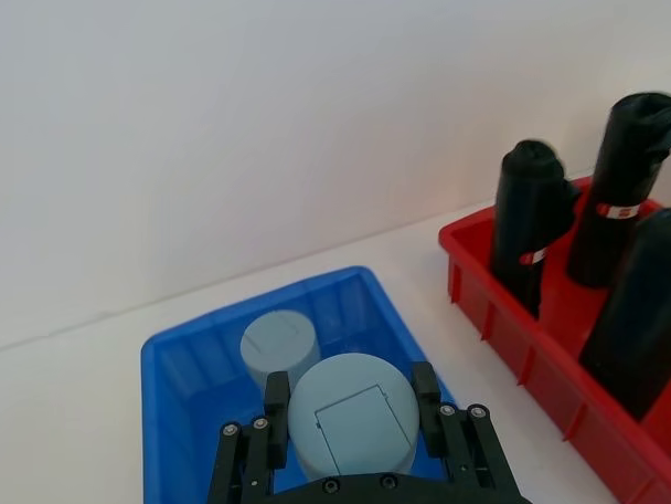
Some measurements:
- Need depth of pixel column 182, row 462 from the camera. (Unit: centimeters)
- I'd say 27.2 cm.
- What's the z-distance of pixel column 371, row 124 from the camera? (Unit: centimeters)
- Roughly 39.2 cm.
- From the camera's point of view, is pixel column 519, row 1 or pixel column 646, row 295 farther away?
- Pixel column 519, row 1 is more distant.
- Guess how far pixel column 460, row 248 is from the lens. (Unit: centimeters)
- 34.2 cm or so.
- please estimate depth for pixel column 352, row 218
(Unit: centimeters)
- Around 45.3 cm.
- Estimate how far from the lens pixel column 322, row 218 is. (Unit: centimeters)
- The depth is 43.9 cm.
